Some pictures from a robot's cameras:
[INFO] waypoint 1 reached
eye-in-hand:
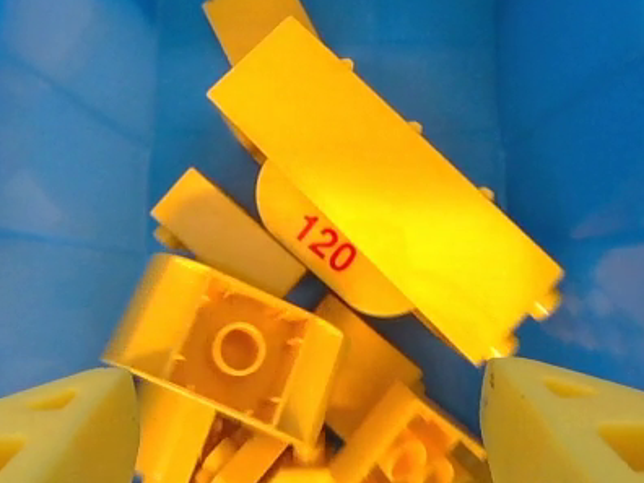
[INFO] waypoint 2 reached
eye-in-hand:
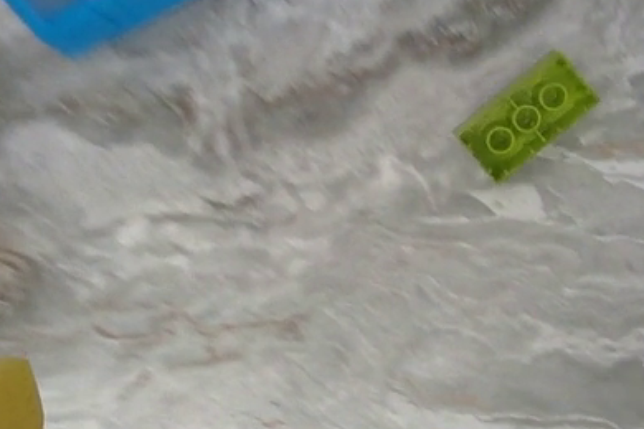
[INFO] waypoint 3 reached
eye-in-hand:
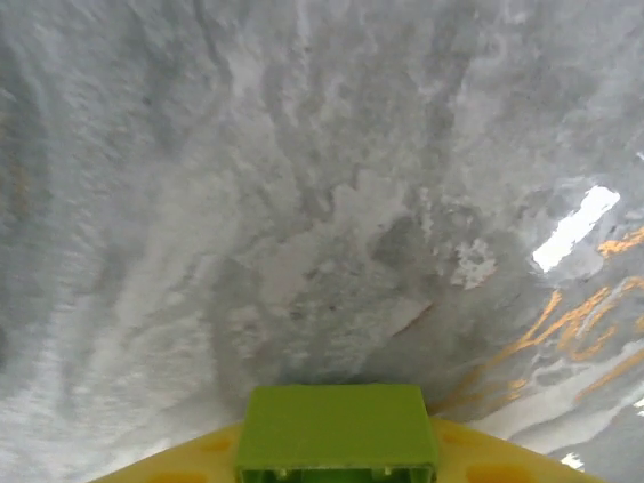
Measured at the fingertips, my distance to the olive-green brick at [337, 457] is 2.4 cm.
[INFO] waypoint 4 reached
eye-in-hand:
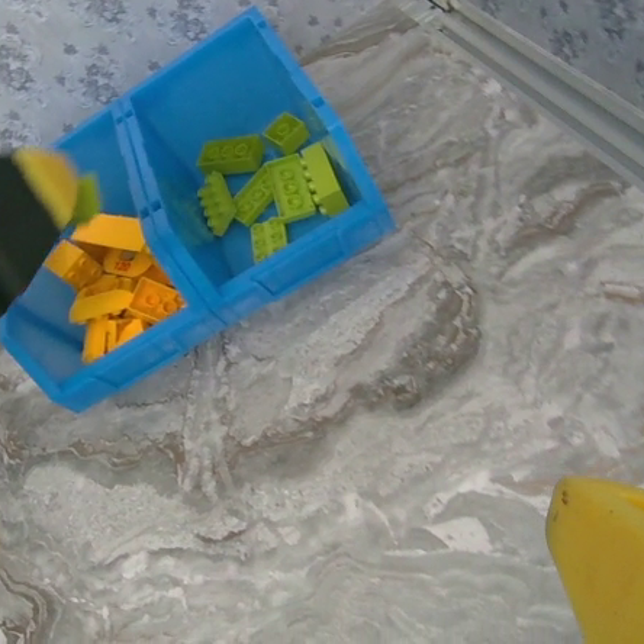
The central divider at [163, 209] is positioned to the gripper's left.
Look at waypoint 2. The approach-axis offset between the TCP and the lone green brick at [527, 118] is 23.0 cm.
